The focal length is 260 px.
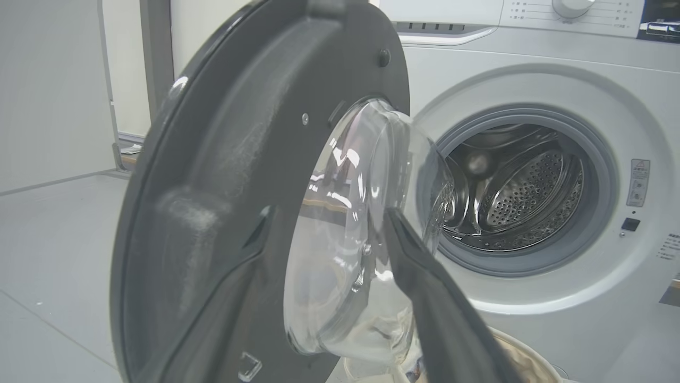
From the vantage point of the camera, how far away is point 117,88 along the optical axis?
5.505ft

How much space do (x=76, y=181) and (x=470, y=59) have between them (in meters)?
1.91

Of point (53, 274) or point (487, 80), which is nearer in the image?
point (487, 80)

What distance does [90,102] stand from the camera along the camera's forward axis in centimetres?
121.4

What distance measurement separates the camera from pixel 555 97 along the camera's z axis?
392mm

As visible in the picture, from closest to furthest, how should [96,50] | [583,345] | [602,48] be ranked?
[602,48] → [583,345] → [96,50]

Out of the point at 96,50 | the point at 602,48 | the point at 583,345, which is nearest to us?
the point at 602,48

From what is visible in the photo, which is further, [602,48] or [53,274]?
[53,274]

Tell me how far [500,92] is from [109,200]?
158.9 centimetres

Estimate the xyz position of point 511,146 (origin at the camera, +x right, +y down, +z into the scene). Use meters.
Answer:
(0.482, -0.107, 0.715)

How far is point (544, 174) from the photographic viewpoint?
70.0 centimetres

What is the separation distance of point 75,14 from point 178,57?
1.719ft

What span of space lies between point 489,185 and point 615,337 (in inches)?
16.80

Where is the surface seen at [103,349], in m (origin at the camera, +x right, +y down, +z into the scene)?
(-0.528, 0.371, 0.556)

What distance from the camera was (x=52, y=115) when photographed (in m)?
1.09

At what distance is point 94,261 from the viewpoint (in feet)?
2.66

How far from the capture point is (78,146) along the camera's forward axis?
1218 millimetres

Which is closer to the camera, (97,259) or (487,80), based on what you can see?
(487,80)

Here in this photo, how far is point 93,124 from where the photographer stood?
49.36 inches

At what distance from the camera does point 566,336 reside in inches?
18.66

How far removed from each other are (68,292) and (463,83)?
109.0cm

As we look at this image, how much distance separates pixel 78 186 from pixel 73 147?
23.4cm

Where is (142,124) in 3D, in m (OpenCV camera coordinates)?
(-1.311, -0.400, 1.709)
